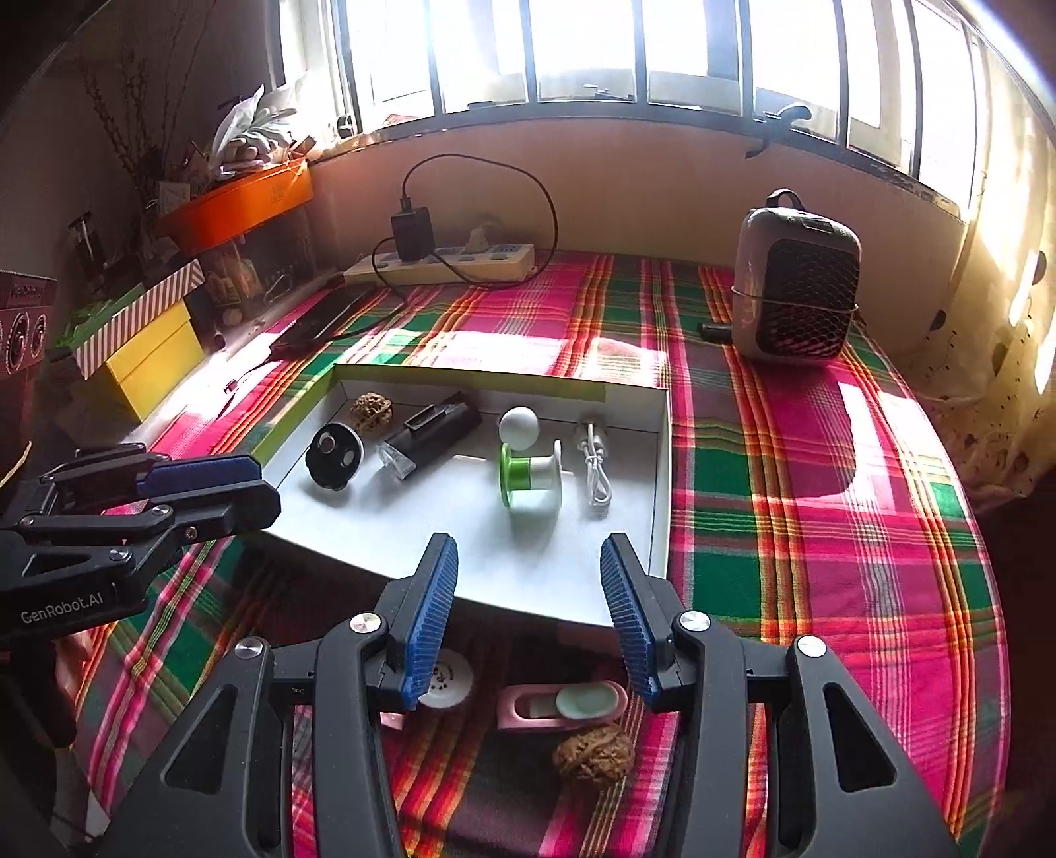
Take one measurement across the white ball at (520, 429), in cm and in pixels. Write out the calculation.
Real span ≈ 2.4 cm
Edge pixels: (498, 429), (539, 429)
Span in pixels = 539 - 498 = 41 px
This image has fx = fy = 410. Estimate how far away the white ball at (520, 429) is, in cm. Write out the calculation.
Depth = focal length * real span / span in pixels = 410 * 2.4 / 41 = 24.0 cm
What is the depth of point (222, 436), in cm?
29.5
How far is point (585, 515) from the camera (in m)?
0.212
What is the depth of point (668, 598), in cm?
8.8
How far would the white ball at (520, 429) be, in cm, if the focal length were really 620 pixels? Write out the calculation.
Depth = focal length * real span / span in pixels = 620 * 2.4 / 41 = 36.3 cm
